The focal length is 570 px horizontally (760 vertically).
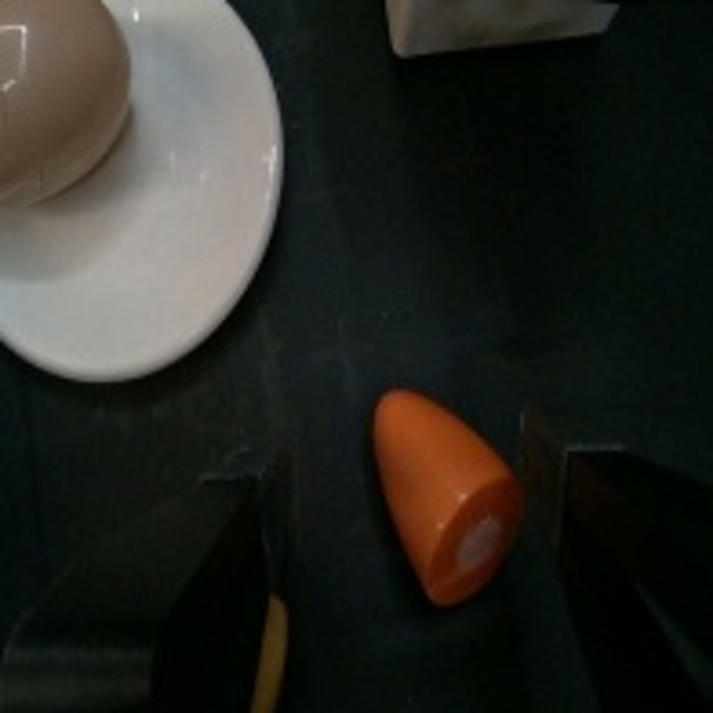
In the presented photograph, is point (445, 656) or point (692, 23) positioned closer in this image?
point (445, 656)

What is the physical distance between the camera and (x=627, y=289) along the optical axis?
18.7 centimetres

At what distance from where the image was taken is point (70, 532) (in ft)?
0.539

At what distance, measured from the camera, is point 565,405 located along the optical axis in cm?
17.9

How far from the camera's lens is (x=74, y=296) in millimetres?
170

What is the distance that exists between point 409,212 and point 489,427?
0.058m

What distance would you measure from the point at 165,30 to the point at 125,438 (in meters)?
0.097

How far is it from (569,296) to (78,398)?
0.507ft

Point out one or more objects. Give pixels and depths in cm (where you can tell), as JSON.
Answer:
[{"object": "white plate", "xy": [187, 223], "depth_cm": 17.6}, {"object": "egg", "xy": [16, 89]}]

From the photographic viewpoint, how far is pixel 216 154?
0.590 ft

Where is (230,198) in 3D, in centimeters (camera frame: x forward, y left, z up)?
(17.7, 3.8, 3.6)

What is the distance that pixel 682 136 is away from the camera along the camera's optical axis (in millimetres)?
198

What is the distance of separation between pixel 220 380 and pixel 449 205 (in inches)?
3.33

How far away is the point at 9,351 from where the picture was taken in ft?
0.565

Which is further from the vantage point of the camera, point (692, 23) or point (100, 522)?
point (692, 23)

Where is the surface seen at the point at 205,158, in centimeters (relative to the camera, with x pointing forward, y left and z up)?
(18.0, 4.6, 4.6)

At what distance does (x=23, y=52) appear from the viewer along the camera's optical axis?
0.482 ft
